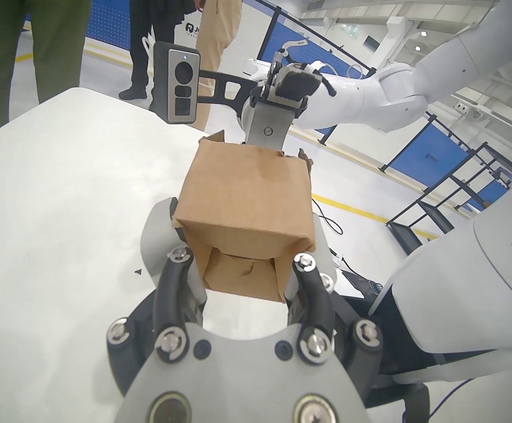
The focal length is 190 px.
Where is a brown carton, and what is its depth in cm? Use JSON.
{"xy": [244, 213], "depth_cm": 10.7}
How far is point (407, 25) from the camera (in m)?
3.21
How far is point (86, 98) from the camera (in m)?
0.42
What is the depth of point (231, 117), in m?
2.45
